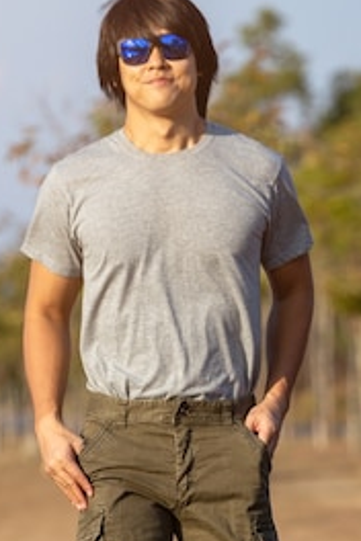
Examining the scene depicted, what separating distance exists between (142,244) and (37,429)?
507 millimetres

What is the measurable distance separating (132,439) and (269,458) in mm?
362

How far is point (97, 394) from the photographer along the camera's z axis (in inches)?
334

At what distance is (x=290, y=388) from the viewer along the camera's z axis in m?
8.79

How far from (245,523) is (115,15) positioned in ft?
4.21

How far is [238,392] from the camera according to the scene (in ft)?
27.5

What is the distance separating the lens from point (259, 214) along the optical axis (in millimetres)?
8537

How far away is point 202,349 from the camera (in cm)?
831

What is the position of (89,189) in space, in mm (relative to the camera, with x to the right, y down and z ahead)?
(-207, -184, 8453)

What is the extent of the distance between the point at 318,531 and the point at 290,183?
42382 millimetres

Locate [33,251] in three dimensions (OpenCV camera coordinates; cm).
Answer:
(-34, -5, 871)

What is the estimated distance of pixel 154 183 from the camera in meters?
8.43

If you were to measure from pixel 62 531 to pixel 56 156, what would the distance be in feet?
19.6

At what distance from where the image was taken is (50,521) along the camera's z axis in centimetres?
5906

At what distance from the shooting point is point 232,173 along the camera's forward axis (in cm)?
855

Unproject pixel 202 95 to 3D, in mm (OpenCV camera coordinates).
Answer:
(53, -428, 9095)

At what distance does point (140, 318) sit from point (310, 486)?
5971 cm

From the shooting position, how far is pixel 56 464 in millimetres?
8466
